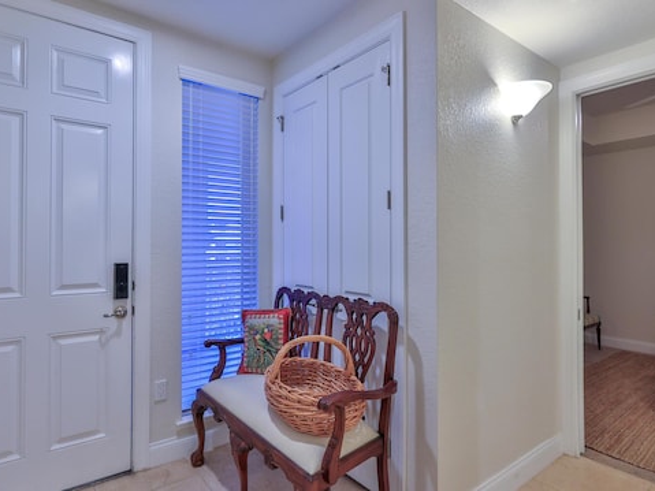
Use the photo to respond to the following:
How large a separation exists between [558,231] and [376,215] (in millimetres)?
1299

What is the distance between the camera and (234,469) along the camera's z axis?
2063 millimetres

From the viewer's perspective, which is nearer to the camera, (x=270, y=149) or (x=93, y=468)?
(x=93, y=468)

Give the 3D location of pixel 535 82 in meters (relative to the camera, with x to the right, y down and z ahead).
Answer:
(1.00, -0.79, 1.97)

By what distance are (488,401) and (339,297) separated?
874 mm

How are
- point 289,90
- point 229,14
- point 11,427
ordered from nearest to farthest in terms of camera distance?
point 11,427 → point 229,14 → point 289,90

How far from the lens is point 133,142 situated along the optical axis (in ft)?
6.55

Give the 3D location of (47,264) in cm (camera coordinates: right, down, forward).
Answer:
(-137, 9, 174)

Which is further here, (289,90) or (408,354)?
(289,90)

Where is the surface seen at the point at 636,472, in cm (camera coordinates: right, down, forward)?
(168, 124, 228)

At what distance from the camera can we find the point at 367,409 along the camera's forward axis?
1.90 meters

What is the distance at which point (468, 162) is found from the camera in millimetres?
1840

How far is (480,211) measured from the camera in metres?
1.92

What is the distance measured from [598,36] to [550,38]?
0.23 m

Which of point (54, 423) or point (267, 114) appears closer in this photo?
point (54, 423)

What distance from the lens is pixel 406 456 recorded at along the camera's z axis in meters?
1.74

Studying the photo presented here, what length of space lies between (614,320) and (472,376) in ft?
13.6

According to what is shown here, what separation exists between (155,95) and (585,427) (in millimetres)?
3528

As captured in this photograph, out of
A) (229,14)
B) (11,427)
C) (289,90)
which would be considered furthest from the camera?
(289,90)

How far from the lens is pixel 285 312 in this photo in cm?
218

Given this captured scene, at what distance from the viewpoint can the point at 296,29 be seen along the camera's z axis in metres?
2.21

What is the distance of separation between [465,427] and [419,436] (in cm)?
24

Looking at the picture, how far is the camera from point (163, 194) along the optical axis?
2106 mm
